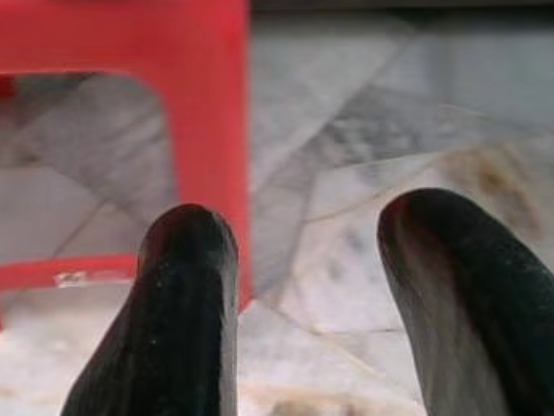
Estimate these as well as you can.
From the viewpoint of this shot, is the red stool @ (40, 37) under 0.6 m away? yes
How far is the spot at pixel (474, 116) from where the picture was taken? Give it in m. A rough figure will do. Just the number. 0.94
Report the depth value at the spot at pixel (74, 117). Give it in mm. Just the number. 858
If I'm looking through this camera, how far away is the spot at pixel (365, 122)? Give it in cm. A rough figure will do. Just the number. 91
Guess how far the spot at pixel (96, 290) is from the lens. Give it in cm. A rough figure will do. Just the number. 74
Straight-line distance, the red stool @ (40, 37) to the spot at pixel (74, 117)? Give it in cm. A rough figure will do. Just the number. 49
